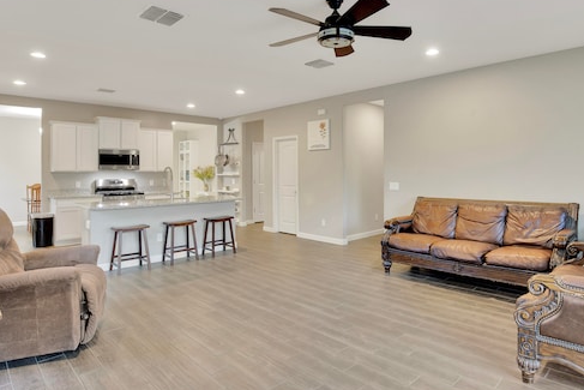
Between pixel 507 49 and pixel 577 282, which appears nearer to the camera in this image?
pixel 577 282

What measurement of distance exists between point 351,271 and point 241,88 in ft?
11.7

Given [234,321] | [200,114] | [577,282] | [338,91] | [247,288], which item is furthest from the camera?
[200,114]

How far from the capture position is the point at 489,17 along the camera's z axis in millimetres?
3111

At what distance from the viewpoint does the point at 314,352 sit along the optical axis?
276 centimetres

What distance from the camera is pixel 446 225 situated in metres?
4.65

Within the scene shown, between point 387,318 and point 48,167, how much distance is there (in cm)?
707

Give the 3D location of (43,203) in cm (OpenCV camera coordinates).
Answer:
(-479, 15, 744)

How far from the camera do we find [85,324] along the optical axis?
2.94 meters

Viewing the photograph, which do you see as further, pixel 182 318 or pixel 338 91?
pixel 338 91

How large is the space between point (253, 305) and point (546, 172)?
12.5ft

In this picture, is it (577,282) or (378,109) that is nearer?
(577,282)

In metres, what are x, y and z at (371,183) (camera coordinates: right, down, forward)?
(1.68, -0.26, 7.32)

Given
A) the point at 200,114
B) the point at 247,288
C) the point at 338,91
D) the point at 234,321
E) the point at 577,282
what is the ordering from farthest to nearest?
the point at 200,114, the point at 338,91, the point at 247,288, the point at 234,321, the point at 577,282

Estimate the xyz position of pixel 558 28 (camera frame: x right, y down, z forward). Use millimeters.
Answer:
(2683, -1677, 3290)

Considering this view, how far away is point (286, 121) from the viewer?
25.5ft

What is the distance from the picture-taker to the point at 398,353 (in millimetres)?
2671

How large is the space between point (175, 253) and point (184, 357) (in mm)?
3266

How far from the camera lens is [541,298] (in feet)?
7.32

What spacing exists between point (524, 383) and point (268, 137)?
6853 mm

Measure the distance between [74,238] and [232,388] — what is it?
6.16 meters

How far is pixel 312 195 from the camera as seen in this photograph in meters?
7.25

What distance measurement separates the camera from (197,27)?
141 inches
